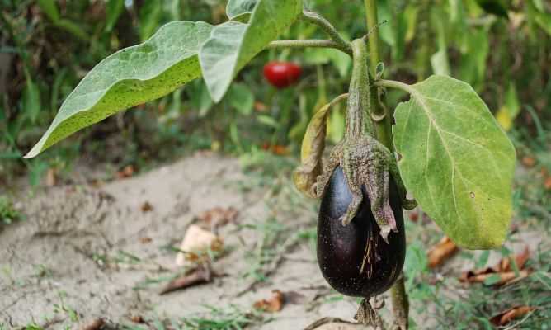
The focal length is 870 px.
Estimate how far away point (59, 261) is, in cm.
114.1
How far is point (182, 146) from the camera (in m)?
1.734
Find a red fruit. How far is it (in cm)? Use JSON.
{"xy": [282, 73], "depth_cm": 153.8}
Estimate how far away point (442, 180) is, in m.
0.738
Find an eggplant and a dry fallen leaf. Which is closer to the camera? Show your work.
Eggplant: at (358, 242), depth ≈ 75.1 cm
Dry fallen leaf: at (500, 271), depth ≈ 108.0 cm
Comparison: 75.1 < 108.0
Closer to the camera: eggplant
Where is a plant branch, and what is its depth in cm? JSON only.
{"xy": [308, 44], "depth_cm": 77.9}
